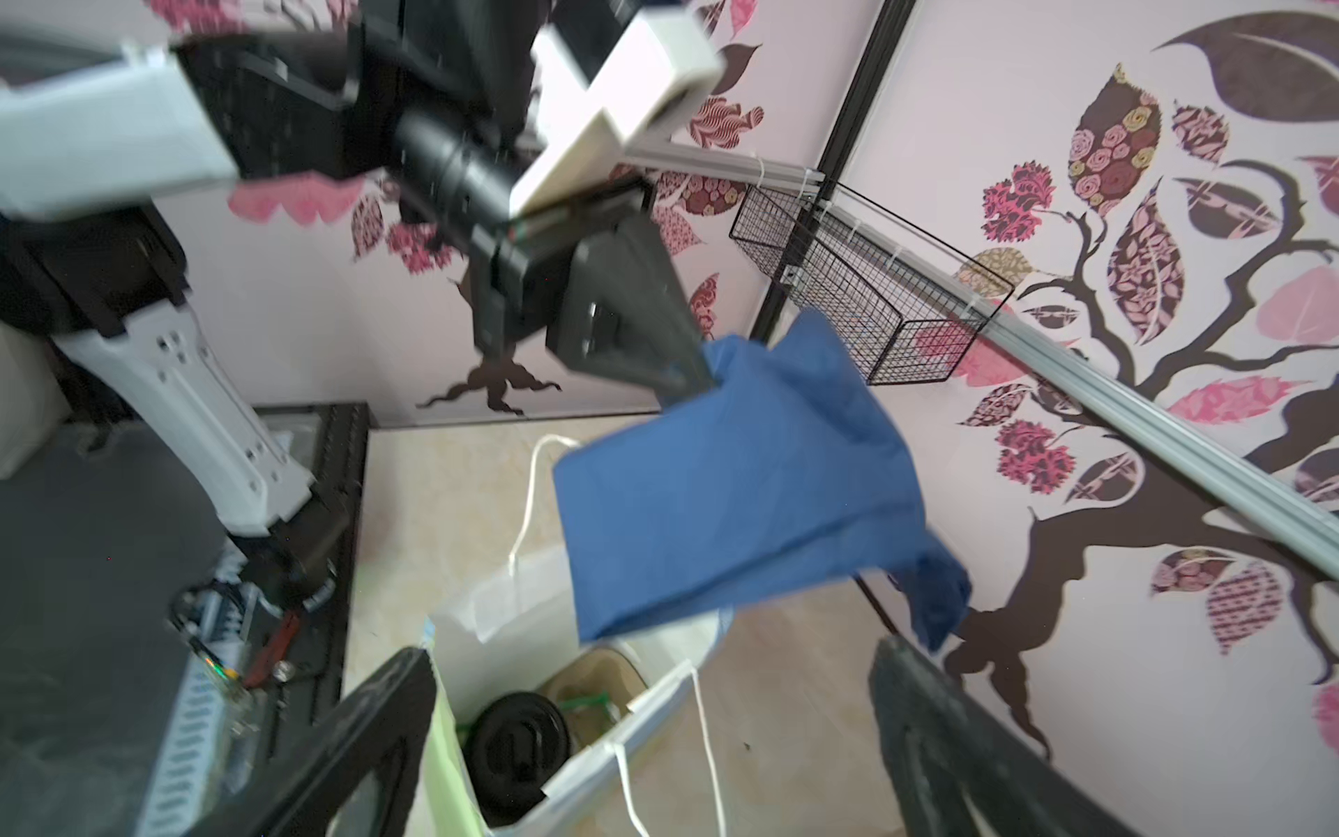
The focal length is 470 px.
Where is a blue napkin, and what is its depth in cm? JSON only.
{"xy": [741, 501], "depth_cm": 14.2}
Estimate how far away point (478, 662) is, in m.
0.36
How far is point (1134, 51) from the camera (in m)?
0.47
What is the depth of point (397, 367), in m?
0.77
